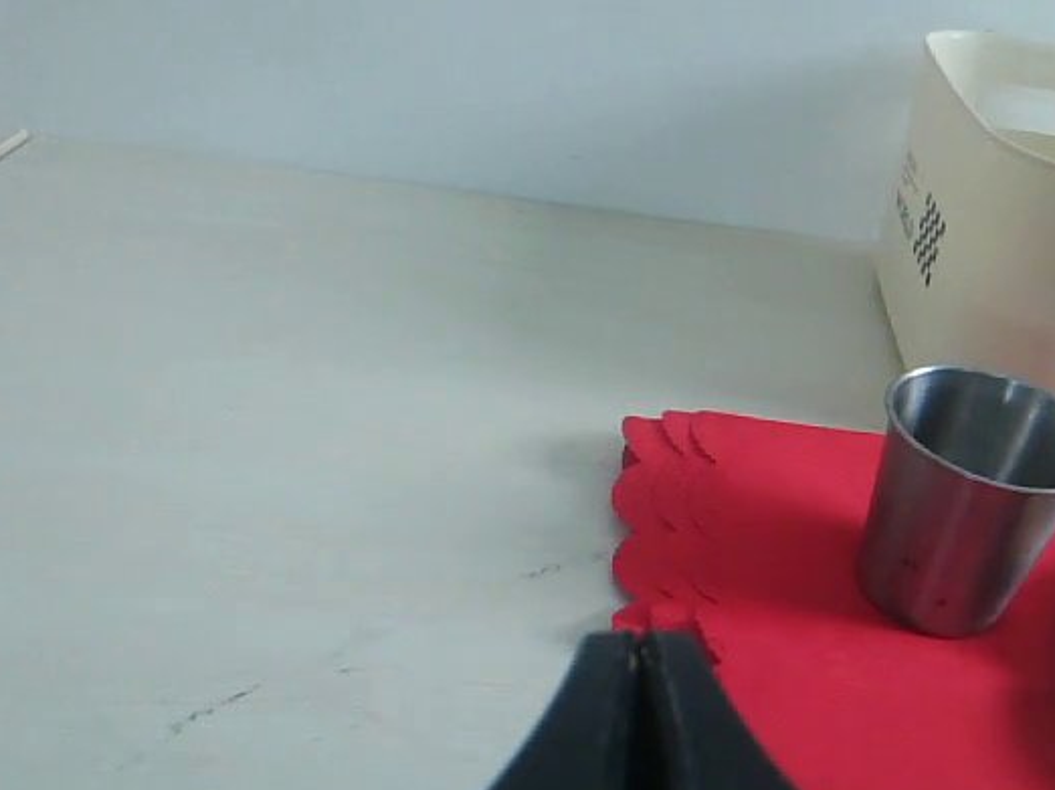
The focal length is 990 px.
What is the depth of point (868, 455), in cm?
44.4
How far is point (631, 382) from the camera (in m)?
0.49
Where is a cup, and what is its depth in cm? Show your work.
Position in the image: (989, 459)
Endpoints: (963, 636), (1006, 376)
Size in the image = sqrt((1006 - 963)**2 + (636 - 376)**2) = 264 px
Physical size ~ 9.5 cm
Depth = focal length * physical size / size in the image = 990 * 9.5 / 264 = 35.6 cm
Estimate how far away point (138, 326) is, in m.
0.48
